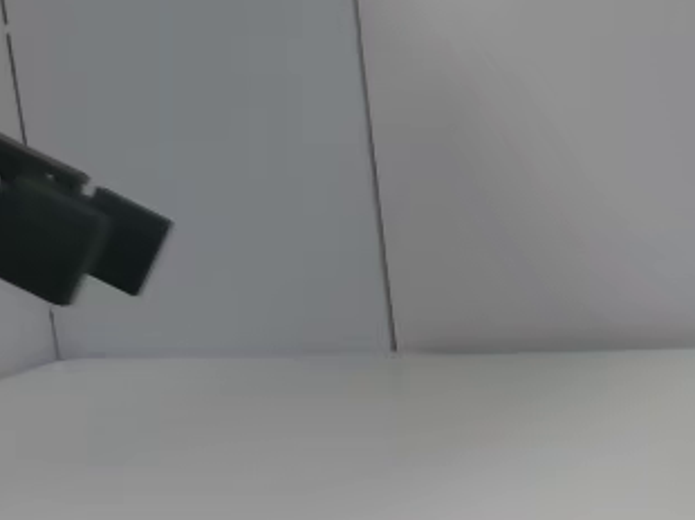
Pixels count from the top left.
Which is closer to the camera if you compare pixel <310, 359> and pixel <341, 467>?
pixel <341, 467>
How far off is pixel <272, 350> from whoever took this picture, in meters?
1.27
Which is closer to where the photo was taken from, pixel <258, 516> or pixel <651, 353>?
pixel <258, 516>
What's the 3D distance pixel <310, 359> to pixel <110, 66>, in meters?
0.34
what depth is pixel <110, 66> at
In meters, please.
1.29
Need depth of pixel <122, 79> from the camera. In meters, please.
1.29
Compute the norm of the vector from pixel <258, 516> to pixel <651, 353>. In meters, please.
0.46
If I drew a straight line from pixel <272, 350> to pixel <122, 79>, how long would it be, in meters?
0.29
